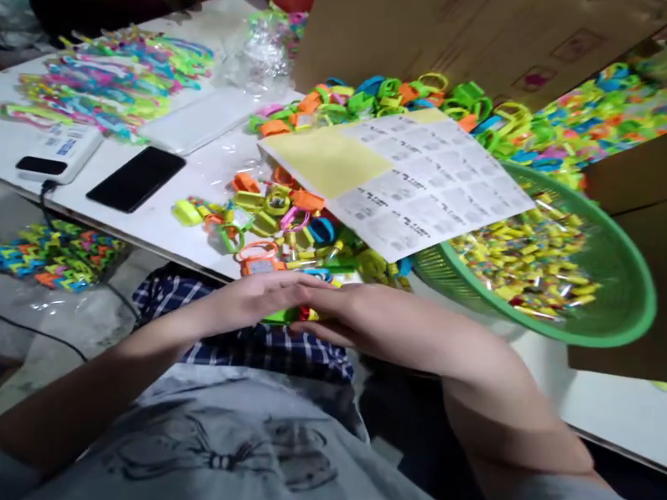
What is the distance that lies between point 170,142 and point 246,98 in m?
0.245

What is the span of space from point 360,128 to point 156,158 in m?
0.366

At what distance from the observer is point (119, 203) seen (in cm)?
32.9

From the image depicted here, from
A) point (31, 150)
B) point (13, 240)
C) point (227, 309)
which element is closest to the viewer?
point (227, 309)

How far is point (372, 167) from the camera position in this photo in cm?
43.1

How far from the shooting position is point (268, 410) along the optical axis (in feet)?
1.016

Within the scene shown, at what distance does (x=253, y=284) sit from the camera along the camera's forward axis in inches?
8.42

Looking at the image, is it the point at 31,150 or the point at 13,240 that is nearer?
the point at 31,150

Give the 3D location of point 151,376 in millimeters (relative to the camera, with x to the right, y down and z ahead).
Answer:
(-159, 149, 206)

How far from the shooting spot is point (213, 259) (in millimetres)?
361

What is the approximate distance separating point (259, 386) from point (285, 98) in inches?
29.81

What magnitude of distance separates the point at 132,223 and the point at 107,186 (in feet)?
0.294

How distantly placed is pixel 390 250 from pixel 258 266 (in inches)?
6.96

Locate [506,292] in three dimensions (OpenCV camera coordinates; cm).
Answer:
(25.5, 8.4, 49.2)

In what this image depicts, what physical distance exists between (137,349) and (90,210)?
0.302 metres

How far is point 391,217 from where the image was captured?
0.379 meters

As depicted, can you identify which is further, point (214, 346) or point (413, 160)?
point (413, 160)

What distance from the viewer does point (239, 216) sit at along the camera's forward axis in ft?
1.244

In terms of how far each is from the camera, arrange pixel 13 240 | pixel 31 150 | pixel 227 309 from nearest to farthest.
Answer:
pixel 227 309, pixel 31 150, pixel 13 240

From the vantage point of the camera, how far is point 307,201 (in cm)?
40.2

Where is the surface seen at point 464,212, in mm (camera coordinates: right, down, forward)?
(168, -69, 407)

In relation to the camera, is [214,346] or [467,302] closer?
[214,346]

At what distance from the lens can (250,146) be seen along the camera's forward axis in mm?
486
